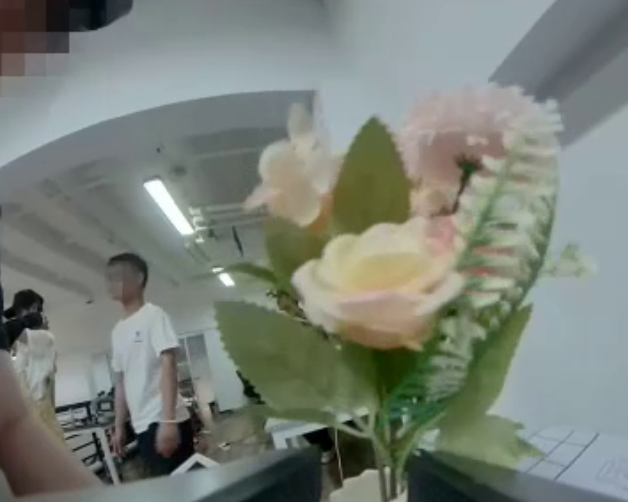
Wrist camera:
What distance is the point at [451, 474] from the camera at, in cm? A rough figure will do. The camera is 6 cm from the point at [451, 474].
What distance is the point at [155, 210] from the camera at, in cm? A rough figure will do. It's about 311 cm away.
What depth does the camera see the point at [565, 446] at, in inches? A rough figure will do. The depth is 10 in.
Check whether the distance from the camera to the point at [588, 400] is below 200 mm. no
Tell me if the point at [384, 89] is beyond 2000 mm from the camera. no
